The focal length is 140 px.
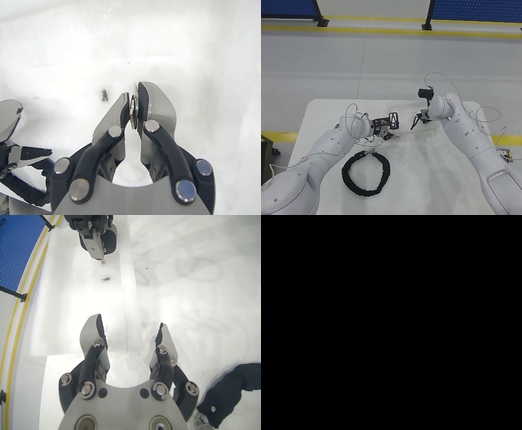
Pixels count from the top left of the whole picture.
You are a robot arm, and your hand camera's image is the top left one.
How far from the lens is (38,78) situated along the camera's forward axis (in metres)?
0.205

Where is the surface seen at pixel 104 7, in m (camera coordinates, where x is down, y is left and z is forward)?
(-0.104, 0.028, 0.136)

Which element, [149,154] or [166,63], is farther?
[166,63]

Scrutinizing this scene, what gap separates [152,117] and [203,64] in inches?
3.59

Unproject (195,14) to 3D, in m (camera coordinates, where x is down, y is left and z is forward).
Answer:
(-0.089, -0.062, 0.121)

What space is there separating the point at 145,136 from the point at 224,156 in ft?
0.613

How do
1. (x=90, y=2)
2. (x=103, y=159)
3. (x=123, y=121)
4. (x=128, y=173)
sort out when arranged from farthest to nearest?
1. (x=128, y=173)
2. (x=90, y=2)
3. (x=123, y=121)
4. (x=103, y=159)

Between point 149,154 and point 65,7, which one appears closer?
point 149,154

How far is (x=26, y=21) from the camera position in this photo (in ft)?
0.540

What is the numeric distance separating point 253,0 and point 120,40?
0.135 metres

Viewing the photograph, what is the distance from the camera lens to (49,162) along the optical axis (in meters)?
0.301

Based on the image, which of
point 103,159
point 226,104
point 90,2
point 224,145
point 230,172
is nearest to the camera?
point 103,159

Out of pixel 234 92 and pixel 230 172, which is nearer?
pixel 234 92

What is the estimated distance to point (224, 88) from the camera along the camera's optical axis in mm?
154

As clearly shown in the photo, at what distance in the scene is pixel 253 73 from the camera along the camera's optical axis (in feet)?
0.454

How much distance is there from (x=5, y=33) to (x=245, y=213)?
50.5 cm

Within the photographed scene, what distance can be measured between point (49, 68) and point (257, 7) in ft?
0.803

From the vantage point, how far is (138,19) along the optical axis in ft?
0.444

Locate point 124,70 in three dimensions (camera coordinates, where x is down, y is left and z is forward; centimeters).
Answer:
(-4.2, 0.8, 16.4)

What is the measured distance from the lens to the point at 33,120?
0.841 feet

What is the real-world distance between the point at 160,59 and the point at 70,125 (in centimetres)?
18.2

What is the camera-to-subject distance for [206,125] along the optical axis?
18.4 cm

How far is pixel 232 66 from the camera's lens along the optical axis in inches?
5.49
